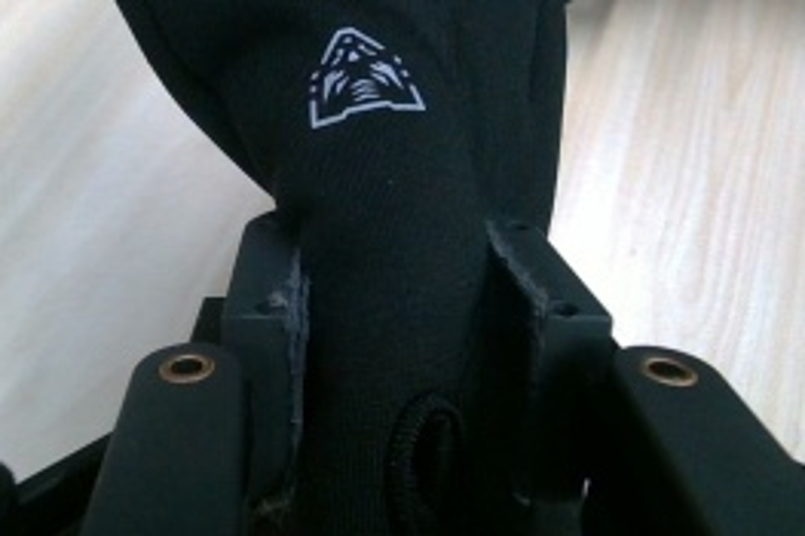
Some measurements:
Find the true width of the white triangular logo. Answer in inches.
0.6 inches
Please report the distance between the lens and the white triangular logo.
A) 1.9 inches
B) 7.9 inches
C) 16.3 inches
D) 3.9 inches
D)
